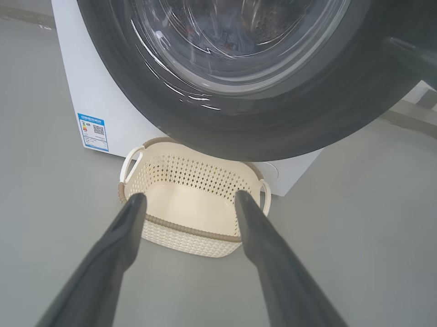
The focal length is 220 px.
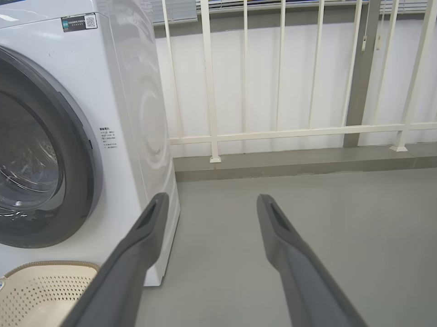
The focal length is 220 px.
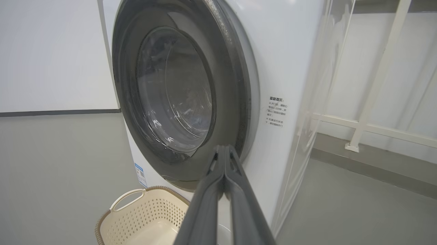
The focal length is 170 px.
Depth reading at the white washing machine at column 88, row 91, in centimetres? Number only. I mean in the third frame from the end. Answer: 43.9
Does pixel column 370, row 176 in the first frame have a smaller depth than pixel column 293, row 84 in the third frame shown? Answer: no
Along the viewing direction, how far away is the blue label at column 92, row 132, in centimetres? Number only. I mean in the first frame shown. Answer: 52.1
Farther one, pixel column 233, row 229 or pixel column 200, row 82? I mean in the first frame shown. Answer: pixel column 233, row 229
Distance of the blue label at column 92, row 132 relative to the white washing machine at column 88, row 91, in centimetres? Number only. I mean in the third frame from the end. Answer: 11.7
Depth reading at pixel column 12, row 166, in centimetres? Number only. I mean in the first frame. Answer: 49.1
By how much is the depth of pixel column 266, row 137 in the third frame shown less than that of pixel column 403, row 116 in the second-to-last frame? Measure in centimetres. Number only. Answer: 102.4
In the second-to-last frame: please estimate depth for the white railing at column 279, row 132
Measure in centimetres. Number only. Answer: 130.7
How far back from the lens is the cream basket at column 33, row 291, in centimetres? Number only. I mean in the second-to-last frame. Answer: 57.5
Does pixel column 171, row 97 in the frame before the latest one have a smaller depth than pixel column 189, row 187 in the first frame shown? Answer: no
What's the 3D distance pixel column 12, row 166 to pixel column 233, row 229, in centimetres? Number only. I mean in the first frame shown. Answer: 56.4
